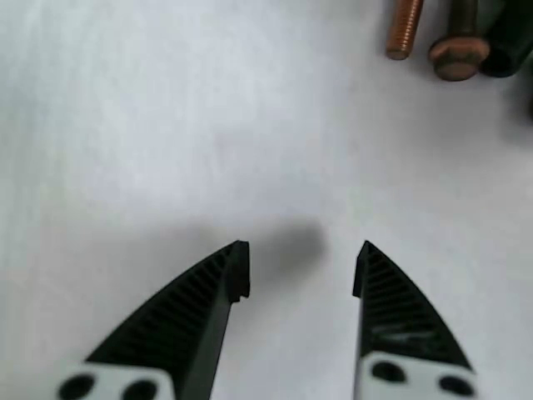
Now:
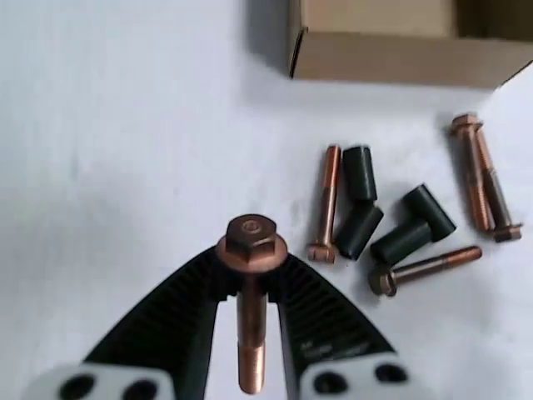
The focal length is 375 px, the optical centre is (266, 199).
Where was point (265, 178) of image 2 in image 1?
out of view
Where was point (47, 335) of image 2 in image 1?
[43, 166]
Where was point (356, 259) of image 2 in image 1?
[513, 73]
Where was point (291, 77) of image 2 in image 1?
out of view
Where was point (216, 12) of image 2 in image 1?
out of view
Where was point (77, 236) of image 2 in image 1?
[84, 32]
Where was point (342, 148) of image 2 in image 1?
out of view
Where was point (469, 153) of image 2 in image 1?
out of view
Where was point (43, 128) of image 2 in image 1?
out of view
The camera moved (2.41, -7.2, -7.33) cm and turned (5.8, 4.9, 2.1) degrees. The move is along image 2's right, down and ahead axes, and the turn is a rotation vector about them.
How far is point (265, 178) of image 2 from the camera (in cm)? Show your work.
Match in image 1: out of view, so can't triangulate
Depth by eye ≈ 24.4 cm
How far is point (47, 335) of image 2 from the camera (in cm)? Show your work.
Match in image 1: (43, 166)
Lens distortion: small
Without the rotation = (43, 166) rotated by (-5.8, -4.9, -2.1) degrees = (-3, 213)
Parallax in y = 213 − 335 = -122 px
Pixels from centre = 213 − 199 = 14 px
Depth = (focal length × move down − pixels from centre × move ahead) / parallax = (375 × (-7.2) − 14 × (-7.33)) / (-122) = (-2700 − (-102.62)) / (-122) = -2597.38 / (-122) = 21.3 cm
